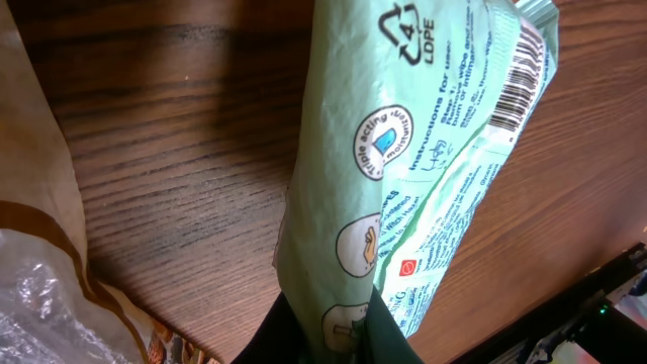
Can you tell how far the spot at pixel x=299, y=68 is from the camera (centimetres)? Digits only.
11.0
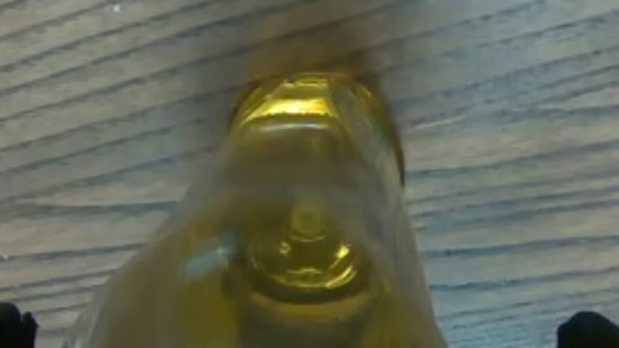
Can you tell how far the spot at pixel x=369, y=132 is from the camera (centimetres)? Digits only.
18.3
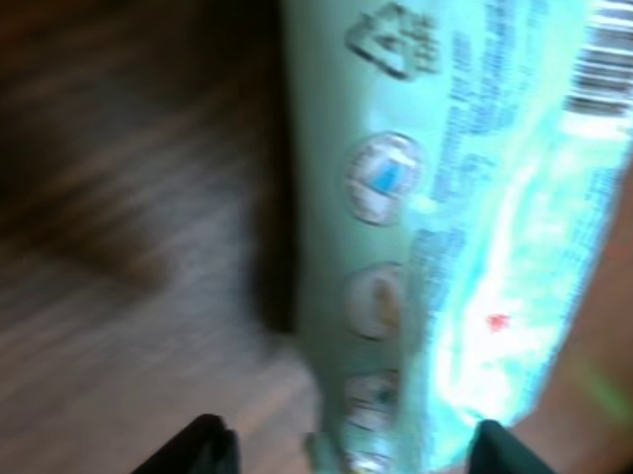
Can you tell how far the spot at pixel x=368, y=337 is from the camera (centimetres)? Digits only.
9.5
